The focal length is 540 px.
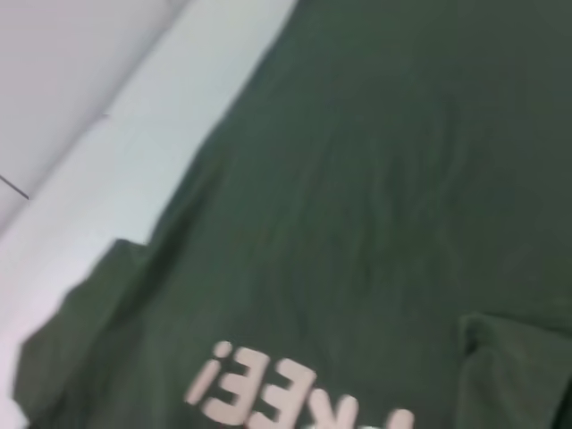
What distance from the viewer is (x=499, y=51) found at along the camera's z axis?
47.4 cm

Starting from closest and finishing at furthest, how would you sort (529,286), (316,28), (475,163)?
(529,286) → (475,163) → (316,28)

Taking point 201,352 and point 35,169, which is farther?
point 35,169

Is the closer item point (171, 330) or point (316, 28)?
point (171, 330)

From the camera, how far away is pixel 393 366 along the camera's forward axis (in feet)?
1.132

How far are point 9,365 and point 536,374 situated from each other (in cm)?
50.6

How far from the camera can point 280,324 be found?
0.413 metres

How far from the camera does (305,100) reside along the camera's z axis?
0.585 meters

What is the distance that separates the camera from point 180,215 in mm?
563

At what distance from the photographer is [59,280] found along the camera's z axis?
61.5 centimetres

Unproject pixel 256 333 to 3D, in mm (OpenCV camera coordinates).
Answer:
(-27, 92, 422)

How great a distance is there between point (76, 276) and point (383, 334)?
1.262ft

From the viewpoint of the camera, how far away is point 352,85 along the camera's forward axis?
0.557m

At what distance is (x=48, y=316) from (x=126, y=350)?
0.151 meters

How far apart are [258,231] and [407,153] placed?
0.149 m

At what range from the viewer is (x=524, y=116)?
41.5 centimetres

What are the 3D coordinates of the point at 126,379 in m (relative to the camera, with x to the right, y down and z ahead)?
(-0.140, 0.138, 0.462)

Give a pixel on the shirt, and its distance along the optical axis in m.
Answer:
[376, 180], 0.455 m
